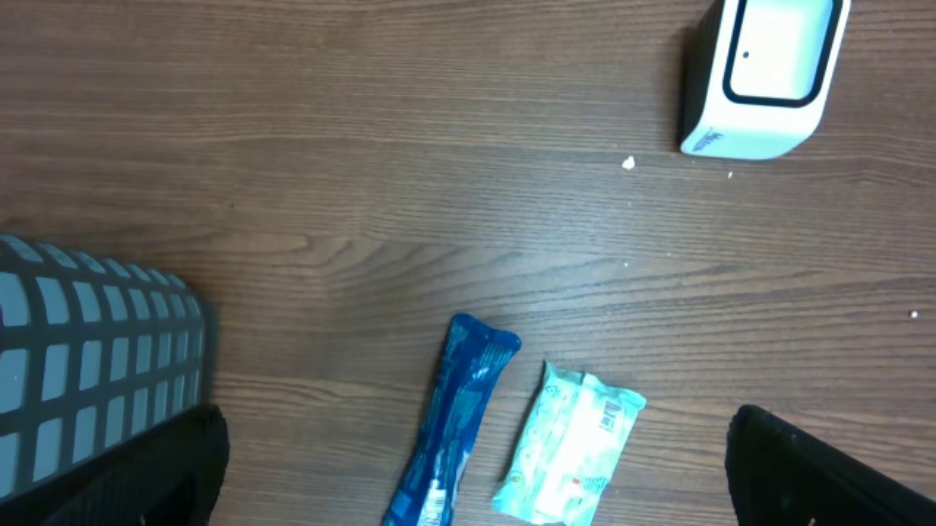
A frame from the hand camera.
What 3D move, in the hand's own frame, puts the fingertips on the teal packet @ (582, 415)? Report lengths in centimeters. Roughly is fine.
right: 9, down: 20, forward: 21
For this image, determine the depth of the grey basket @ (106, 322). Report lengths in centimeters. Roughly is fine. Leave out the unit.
25
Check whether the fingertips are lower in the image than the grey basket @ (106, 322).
yes
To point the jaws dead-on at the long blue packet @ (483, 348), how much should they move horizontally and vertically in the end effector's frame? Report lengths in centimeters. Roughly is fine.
right: 1, down: 15
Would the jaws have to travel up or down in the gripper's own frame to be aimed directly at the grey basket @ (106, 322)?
down
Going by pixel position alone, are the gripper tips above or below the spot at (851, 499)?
above
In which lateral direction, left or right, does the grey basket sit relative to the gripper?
left
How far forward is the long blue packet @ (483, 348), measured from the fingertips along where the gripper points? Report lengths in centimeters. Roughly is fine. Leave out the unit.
24
